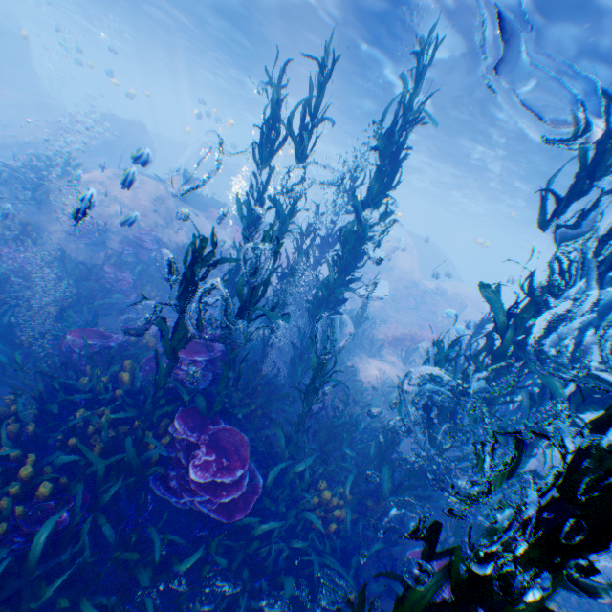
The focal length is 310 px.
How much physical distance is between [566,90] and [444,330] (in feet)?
44.2

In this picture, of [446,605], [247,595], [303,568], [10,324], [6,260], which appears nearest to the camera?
[446,605]

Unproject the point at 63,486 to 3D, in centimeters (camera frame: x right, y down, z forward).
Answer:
(-325, 241, 410)

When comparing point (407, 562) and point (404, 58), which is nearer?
point (407, 562)

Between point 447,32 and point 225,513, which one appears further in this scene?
point 447,32

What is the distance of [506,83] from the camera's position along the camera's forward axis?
12461 mm

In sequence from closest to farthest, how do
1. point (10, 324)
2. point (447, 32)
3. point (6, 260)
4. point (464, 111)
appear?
point (10, 324) < point (6, 260) < point (447, 32) < point (464, 111)

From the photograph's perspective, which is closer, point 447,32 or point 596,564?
point 596,564

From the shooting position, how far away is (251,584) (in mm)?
4336

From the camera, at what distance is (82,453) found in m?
4.53

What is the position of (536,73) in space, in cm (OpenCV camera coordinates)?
(841, -848, 1114)

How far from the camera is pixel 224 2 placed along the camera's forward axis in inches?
607

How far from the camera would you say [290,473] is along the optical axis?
5.57 m

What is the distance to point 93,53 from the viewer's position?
45.8m

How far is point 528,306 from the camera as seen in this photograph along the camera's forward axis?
463 cm

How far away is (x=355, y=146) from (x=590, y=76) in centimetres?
2686

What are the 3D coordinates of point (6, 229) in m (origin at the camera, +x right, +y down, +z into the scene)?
(-9.77, -2.48, 9.98)

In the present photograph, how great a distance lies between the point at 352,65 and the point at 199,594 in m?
21.1

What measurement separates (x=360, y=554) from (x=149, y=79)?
211 ft

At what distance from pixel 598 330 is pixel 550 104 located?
43.9ft

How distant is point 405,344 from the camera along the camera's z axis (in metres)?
14.3

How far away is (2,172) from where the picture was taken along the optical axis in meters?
11.5

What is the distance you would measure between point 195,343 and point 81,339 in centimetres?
227
